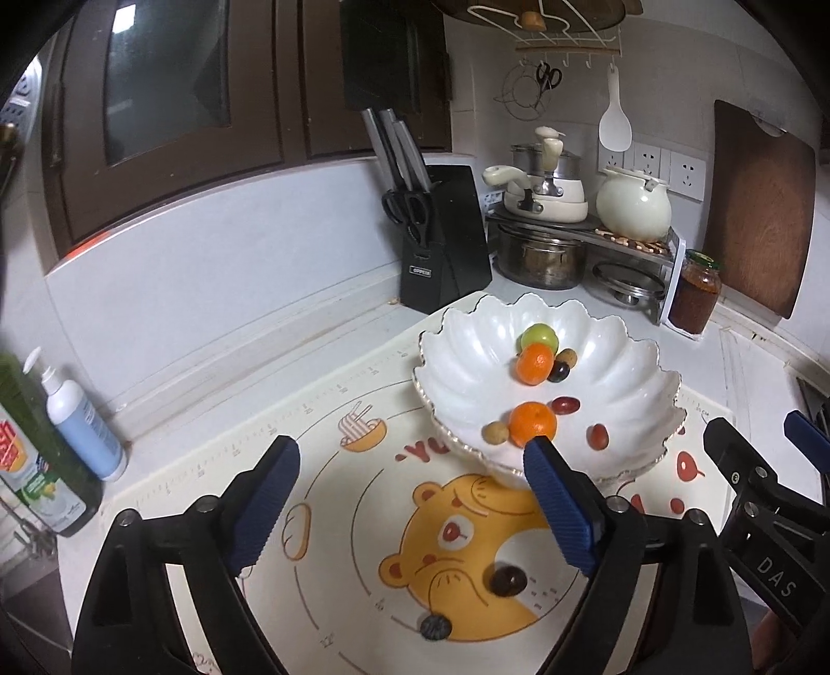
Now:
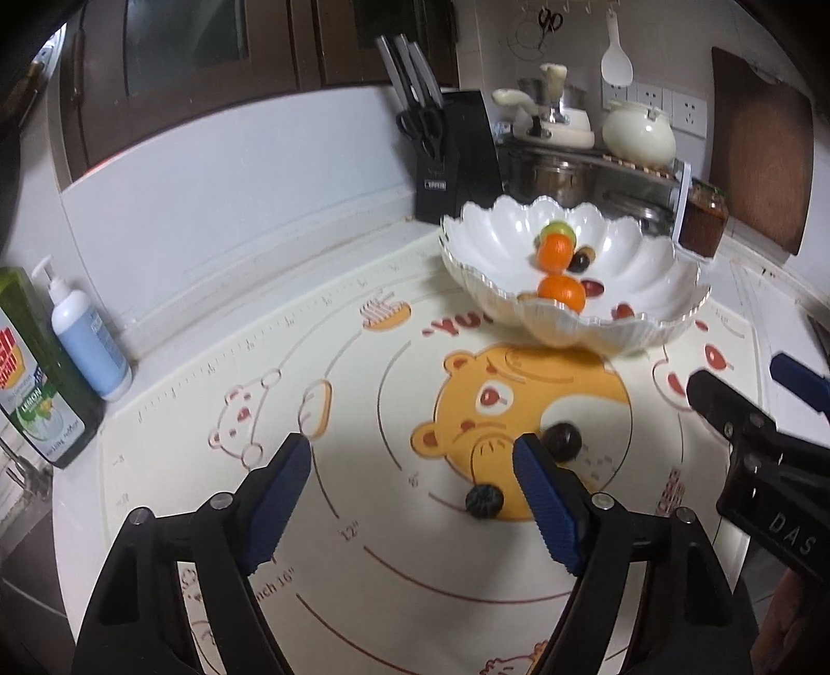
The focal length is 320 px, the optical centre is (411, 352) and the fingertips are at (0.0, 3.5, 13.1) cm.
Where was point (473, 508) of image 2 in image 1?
[426, 634]
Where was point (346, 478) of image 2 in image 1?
[324, 596]
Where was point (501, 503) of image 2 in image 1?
[449, 632]
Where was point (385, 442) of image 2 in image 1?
[356, 569]
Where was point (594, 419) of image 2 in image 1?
[546, 553]
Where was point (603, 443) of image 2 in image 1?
[550, 577]
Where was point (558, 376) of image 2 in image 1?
[519, 510]
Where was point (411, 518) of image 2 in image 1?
[377, 635]
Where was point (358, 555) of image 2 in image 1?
[334, 658]
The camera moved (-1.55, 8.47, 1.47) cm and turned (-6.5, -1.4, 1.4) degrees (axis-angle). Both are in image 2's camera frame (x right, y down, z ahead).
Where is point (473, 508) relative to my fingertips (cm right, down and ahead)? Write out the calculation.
Same point in image 1: (426, 634)
Lens distortion: too large to triangulate
Estimated depth ≈ 15.6 cm
Right of the camera ≈ 3.3 cm
Down from the camera ≈ 8.4 cm
From the fingertips = (right, down, depth) − fingertips = (3.3, 8.4, 15.6) − (0.0, 3.5, 13.1) = (3.3, 4.9, 2.5) cm
Between the fingers? no
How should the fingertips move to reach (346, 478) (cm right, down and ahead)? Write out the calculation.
Same point in image 1: (324, 596)
Lens distortion: too large to triangulate
Estimated depth ≈ 18.8 cm
Right of the camera ≈ -4.1 cm
Down from the camera ≈ 8.0 cm
From the fingertips = (right, down, depth) − fingertips = (-4.1, 8.0, 18.8) − (0.0, 3.5, 13.1) = (-4.1, 4.5, 5.7) cm
Between the fingers? no
